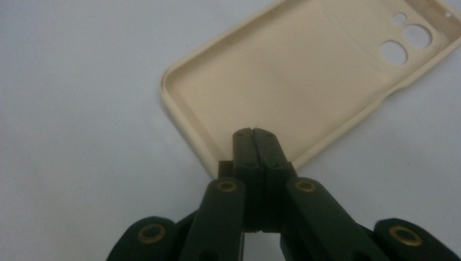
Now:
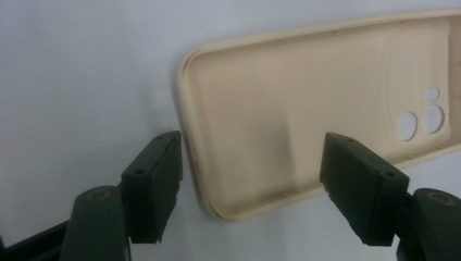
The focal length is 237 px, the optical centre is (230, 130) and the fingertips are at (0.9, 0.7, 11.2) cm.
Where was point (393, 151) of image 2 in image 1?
[393, 79]
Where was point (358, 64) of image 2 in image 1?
[309, 29]
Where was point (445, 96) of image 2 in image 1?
[413, 14]
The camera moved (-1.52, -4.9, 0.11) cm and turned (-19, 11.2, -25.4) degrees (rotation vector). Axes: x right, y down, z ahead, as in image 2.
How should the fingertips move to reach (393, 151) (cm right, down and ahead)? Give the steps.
Match in image 1: (393, 79)
Lens distortion: small
Without the rotation = (393, 79) rotated by (19, -11.2, 25.4) degrees = (364, 68)
Parallax in y = 68 − 151 = -83 px
Pixels from centre = 68 − 130 = -62 px
Depth = (focal length × move down − pixels from centre × move ahead) ÷ parallax = (237 × (-4.9) − (-62) × 0.11) ÷ (-83) = (-1161.3 − (-6.82)) ÷ (-83) = -1154.48 ÷ (-83) = 13.9 cm
Right of the camera = (x − centre x) × depth ÷ focal length = (393 − 230) × 13.9 ÷ 237 = 9.6 cm
Down from the camera = (y − centre y) × depth ÷ focal length = (151 − 130) × 13.9 ÷ 237 = 1.2 cm
Offset = (right, down, depth) − fingertips = (9.6, 1.2, 13.9) − (0.9, 0.7, 11.2) = (8.7, 0.5, 2.7) cm
Would closing now pinch that exact spot? no
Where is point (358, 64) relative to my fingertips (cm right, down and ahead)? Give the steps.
Match in image 1: (309, 29)
Lens distortion: small
Without the rotation = (309, 29) rotated by (19, -11.2, 25.4) degrees = (329, -25)
Parallax in y = -25 − 64 = -89 px
Pixels from centre = -25 − 130 = -155 px
Depth = (focal length × move down − pixels from centre × move ahead) ÷ parallax = (237 × (-4.9) − (-155) × 0.11) ÷ (-89) = (-1161.3 − (-17.05)) ÷ (-89) = -1144.25 ÷ (-89) = 12.9 cm
Right of the camera = (x − centre x) × depth ÷ focal length = (358 − 230) × 12.9 ÷ 237 = 7.0 cm
Down from the camera = (y − centre y) × depth ÷ focal length = (64 − 130) × 12.9 ÷ 237 = -3.6 cm
Offset = (right, down, depth) − fingertips = (7.0, -3.6, 12.9) − (0.9, 0.7, 11.2) = (6.1, -4.3, 1.7) cm
Would closing now pinch that exact spot? no
